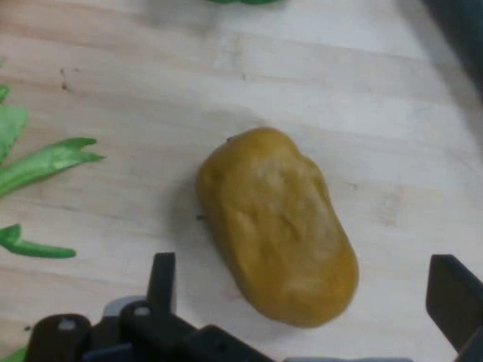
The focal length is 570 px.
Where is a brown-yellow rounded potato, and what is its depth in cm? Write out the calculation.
Position in the image: (263, 193)
Edge pixels: (238, 135), (316, 325)
Span in pixels = sqrt((316 - 238)^2 + (325 - 135)^2) = 205 px
True span ≈ 9.0 cm
Depth = focal length * true span / span in pixels = 570 * 9.0 / 205 = 25.0 cm
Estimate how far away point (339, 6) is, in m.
0.319
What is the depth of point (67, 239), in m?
0.276
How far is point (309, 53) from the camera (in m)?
0.311
